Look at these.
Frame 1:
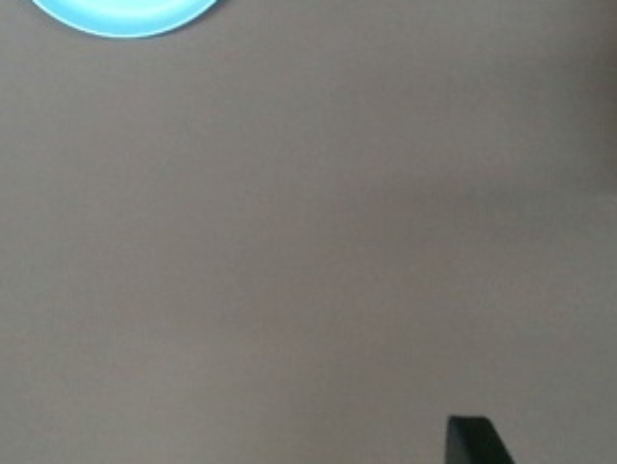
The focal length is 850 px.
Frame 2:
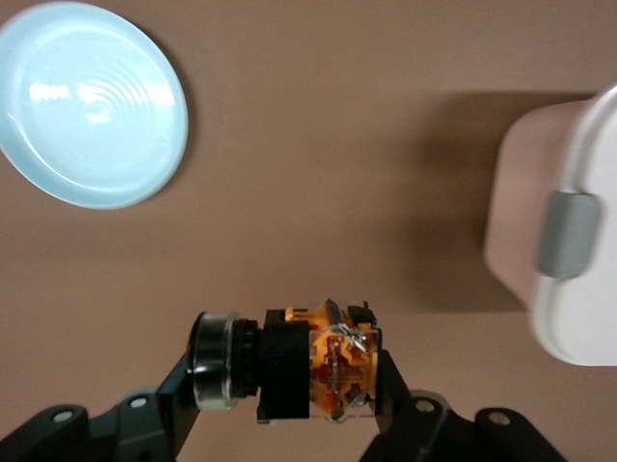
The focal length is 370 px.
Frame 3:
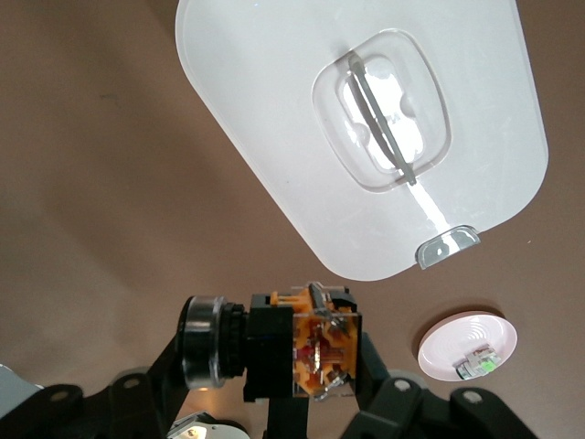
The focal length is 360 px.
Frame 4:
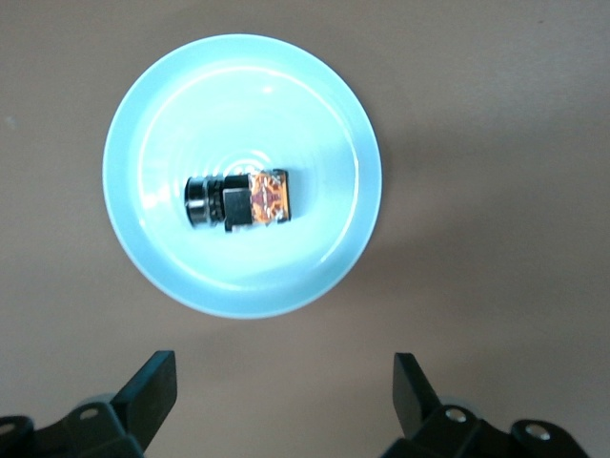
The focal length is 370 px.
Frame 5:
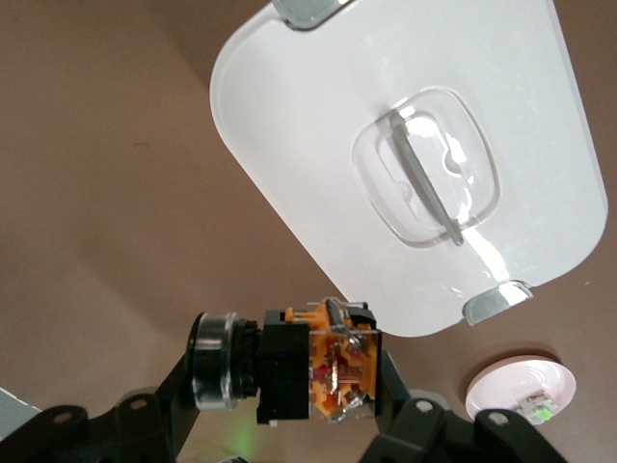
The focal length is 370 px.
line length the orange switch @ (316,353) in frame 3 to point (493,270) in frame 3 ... 22.0 inches
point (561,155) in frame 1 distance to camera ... 24.5 inches
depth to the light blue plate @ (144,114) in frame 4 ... 9.7 inches
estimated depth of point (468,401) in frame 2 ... 19.9 inches
